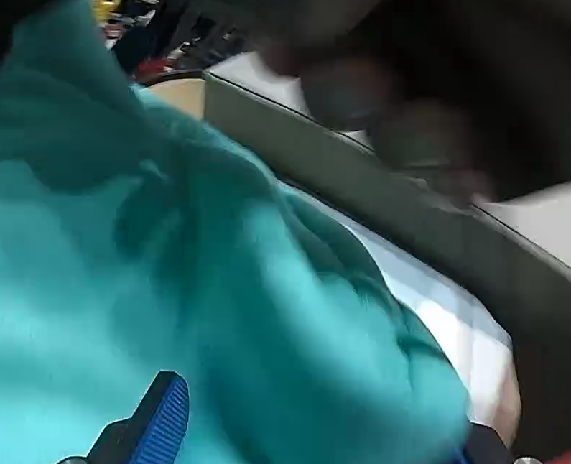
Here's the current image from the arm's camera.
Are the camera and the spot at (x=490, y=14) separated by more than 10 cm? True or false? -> False.
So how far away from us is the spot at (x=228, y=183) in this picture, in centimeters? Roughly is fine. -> 14 cm.
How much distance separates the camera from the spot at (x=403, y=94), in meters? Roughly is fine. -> 0.08 m.
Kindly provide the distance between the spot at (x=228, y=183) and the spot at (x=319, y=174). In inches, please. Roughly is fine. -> 8 in.
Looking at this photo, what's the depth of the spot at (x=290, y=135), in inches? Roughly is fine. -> 13 in.
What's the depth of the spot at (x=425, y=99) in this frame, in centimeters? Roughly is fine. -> 8 cm.
